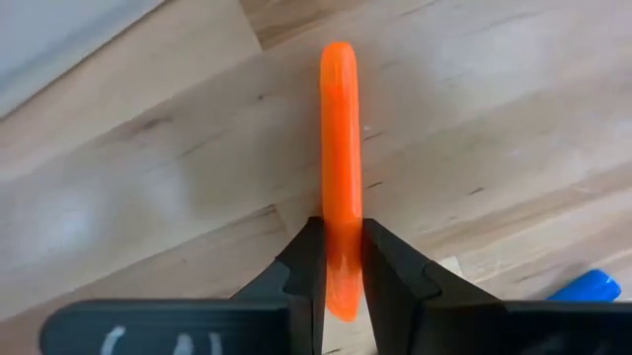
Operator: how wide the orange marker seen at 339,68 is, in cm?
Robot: It's about 1.1 centimetres across.
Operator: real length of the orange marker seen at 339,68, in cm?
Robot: 8.3 centimetres or so.
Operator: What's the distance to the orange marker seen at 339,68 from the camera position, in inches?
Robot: Approximately 3.3 inches.
